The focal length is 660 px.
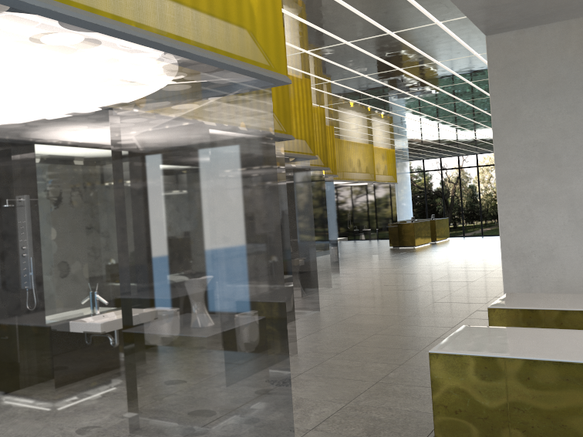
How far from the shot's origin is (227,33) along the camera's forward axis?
228 inches

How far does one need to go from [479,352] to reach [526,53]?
7.09 meters

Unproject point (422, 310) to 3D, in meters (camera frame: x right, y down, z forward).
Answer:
(3.03, 2.20, 16.94)

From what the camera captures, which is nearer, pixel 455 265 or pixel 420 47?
pixel 420 47

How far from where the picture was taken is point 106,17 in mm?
4282

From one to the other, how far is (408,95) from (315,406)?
1427 cm

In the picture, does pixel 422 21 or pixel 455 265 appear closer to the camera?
pixel 422 21

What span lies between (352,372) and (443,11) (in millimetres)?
6469

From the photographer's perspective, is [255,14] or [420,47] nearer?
[255,14]

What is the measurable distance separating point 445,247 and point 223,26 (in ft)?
120

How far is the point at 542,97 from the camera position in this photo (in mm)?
11983

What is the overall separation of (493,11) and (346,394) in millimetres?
6087

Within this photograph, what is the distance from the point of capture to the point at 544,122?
472 inches

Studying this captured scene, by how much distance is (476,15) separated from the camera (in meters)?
10.9

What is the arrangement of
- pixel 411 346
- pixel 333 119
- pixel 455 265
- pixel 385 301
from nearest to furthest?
1. pixel 411 346
2. pixel 385 301
3. pixel 333 119
4. pixel 455 265

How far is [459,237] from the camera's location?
50968 mm

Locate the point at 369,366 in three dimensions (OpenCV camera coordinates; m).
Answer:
(1.18, 2.37, 11.12)

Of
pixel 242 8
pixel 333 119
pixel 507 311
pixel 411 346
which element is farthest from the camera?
pixel 333 119

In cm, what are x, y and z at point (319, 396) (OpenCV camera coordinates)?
(34, 244, 935)

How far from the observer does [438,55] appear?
52.4 feet

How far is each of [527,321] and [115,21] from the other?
6.89m

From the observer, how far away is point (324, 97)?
797 inches

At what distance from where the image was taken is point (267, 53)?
256 inches
